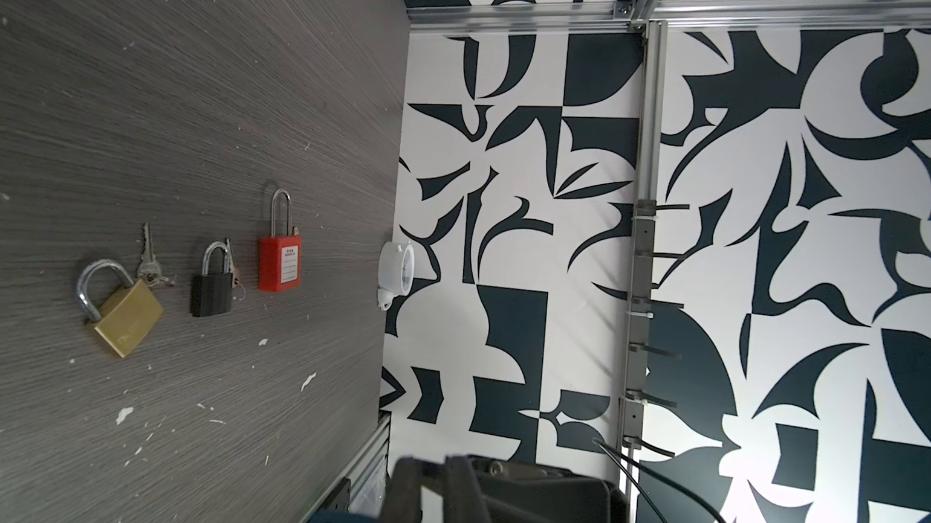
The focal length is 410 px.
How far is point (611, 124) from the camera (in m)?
0.742
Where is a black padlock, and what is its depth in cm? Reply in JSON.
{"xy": [210, 285], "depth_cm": 29.2}
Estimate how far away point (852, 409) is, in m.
0.650
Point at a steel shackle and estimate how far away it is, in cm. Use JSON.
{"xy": [97, 265], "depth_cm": 21.4}
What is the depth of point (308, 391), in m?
0.472
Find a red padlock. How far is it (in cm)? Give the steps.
Position in the image: (278, 247)
Edge pixels: (280, 188), (280, 291)
Span in pixels = 291 − 188 = 103 px
True span ≈ 9.3 cm
Depth = focal length × true span / span in pixels = 410 × 9.3 / 103 = 37.0 cm
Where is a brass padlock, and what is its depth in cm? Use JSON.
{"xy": [133, 308], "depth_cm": 23.5}
